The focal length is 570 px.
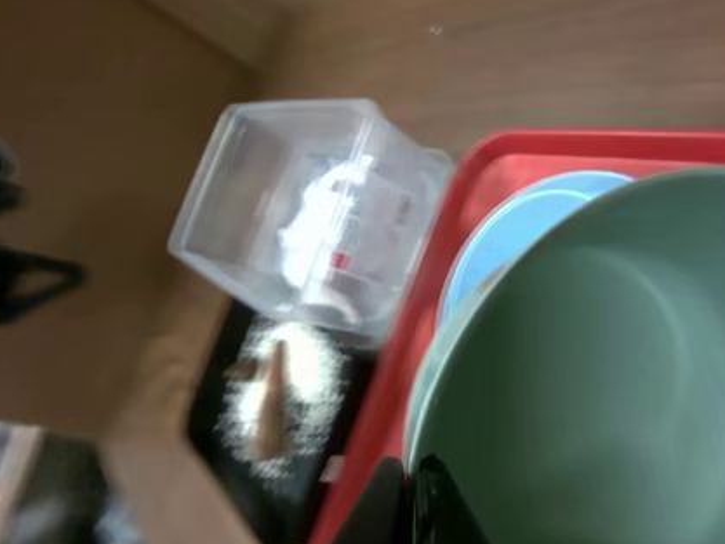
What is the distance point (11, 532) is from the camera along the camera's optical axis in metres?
2.07

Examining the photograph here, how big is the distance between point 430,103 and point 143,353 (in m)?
0.66

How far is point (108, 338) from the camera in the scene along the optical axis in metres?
0.94

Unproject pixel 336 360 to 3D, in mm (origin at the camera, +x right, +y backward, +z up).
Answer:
(-23, -529, -82)

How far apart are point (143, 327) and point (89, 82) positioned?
38.7 cm

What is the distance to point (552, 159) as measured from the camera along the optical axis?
1.316 feet

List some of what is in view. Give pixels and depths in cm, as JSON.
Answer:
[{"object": "mint-green bowl", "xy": [677, 365], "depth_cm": 12.7}]

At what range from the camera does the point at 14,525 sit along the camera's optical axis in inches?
81.20

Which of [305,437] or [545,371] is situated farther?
[305,437]

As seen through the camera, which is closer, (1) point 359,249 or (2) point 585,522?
(2) point 585,522

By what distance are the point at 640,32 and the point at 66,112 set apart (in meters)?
0.78

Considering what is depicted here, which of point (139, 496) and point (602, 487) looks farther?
point (139, 496)

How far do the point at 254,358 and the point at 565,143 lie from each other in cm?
40.4

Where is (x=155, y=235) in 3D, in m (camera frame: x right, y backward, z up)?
(-0.333, -0.947, 0.059)

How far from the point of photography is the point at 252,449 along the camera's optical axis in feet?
1.79

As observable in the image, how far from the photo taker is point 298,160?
2.329 feet

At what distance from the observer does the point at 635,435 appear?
0.13 meters

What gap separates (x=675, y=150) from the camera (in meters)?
0.32
